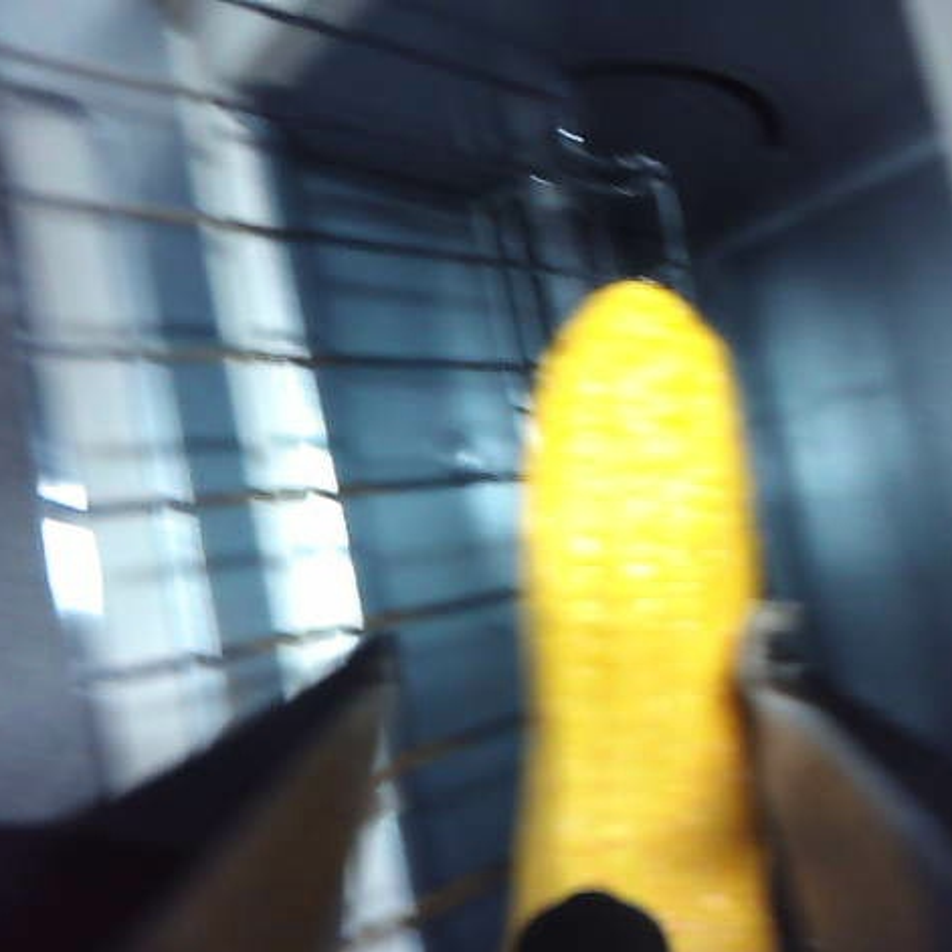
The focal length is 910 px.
what in-plane offset gets the end effector aligned with the corn near column 639, row 566 in the wrist cam view
Roughly is fine.
Answer: 9 mm to the right and 13 mm up
